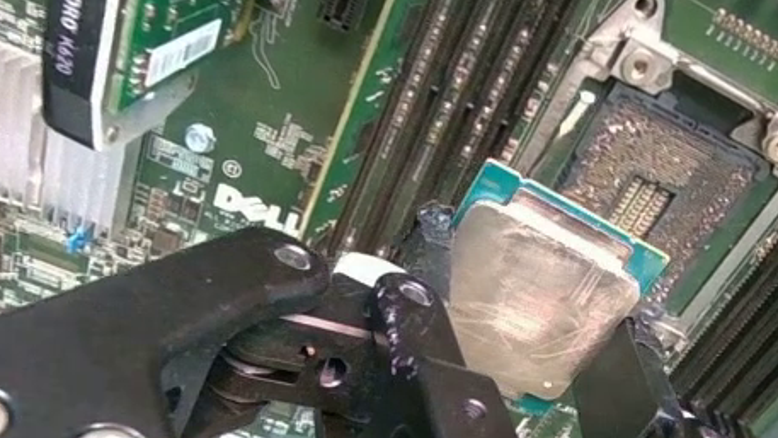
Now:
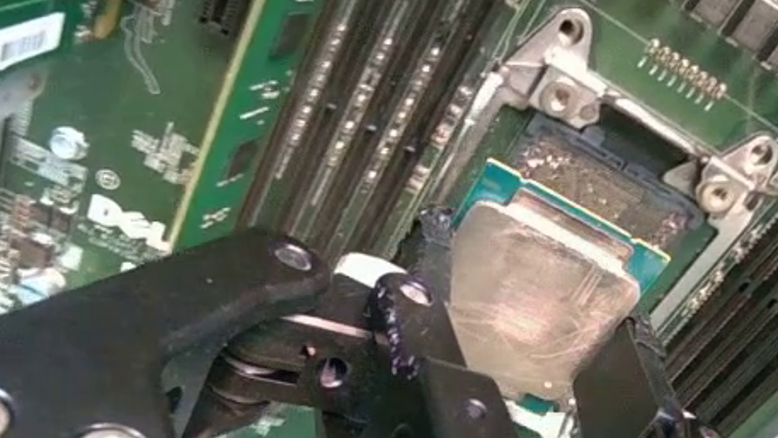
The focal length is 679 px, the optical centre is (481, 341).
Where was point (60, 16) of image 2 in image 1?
[219, 21]
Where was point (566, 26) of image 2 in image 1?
[641, 2]
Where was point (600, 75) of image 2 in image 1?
[672, 45]
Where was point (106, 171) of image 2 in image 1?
[230, 161]
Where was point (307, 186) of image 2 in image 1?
[411, 163]
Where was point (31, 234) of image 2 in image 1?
[163, 223]
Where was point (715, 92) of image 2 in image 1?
[777, 53]
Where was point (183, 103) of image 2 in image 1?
[300, 95]
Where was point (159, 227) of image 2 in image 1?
[275, 210]
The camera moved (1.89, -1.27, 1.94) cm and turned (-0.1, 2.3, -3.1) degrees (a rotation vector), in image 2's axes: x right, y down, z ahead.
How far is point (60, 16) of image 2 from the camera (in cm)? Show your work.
Match in image 1: (219, 21)
Lens distortion: small
Corrected for the turn = (219, 21) rotated by (0.1, -2.3, 3.1) degrees = (205, 0)
Parallax in x = 205 - 60 = 145 px
Pixels from centre = 205 - 481 = -276 px
Depth = (focal length · move right - pixels from centre · move ahead) / parallax = (679 · 1.89 - (-276) · 1.94) / 145 = (1283.31 - (-535.44)) / 145 = 1818.75 / 145 = 12.5 cm
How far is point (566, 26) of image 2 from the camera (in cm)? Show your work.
Match in image 1: (641, 2)
Lens distortion: small
Corrected for the turn = (641, 2) rotated by (0.1, -2.3, 3.1) degrees = (631, 12)
Parallax in x = 631 - 566 = 65 px
Pixels from centre = 631 - 481 = 150 px
Depth = (focal length · move right - pixels from centre · move ahead) / parallax = (679 · 1.89 - 150 · 1.94) / 65 = (1283.31 - 291) / 65 = 992.31 / 65 = 15.3 cm
